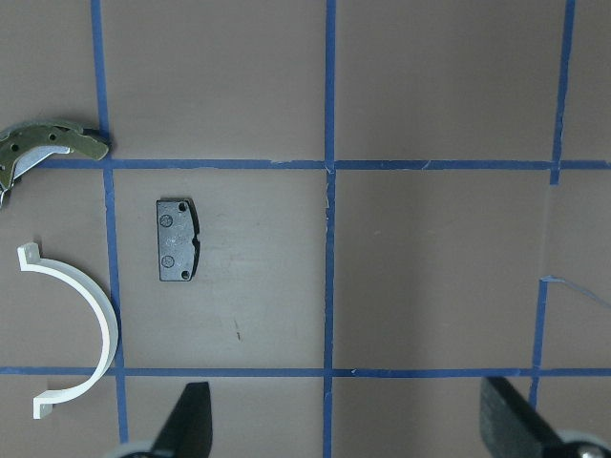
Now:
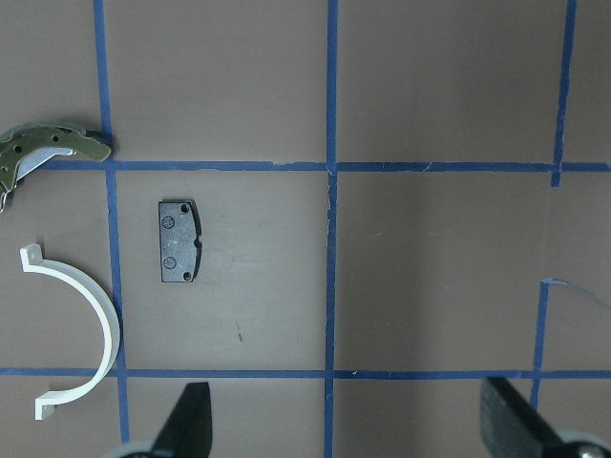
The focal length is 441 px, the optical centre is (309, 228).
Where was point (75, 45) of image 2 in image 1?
[73, 43]
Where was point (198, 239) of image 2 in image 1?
[196, 238]
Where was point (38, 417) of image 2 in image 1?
[36, 416]
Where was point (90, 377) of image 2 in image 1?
[88, 376]
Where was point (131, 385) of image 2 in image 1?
[129, 384]
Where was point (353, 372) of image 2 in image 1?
[352, 370]
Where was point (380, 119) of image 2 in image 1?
[378, 117]
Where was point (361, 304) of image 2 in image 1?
[360, 303]
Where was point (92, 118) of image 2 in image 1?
[89, 117]
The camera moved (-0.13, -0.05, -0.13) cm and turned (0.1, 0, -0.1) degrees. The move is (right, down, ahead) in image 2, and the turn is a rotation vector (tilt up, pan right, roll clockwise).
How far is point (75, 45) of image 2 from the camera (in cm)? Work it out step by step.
Same point in image 1: (73, 43)
Lens distortion: small
With the camera's turn undone = (73, 43) rotated by (-0.1, 0, 0.1) degrees = (73, 43)
Shift in x = 73 - 75 = -2 px, too small to triangulate
Depth ≈ 45.7 cm
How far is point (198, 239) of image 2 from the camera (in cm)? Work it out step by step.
Same point in image 1: (196, 238)
Lens distortion: small
With the camera's turn undone = (196, 238) rotated by (-0.1, 0, 0.1) degrees = (196, 239)
Shift in x = 196 - 198 = -2 px, too small to triangulate
Depth ≈ 48.4 cm
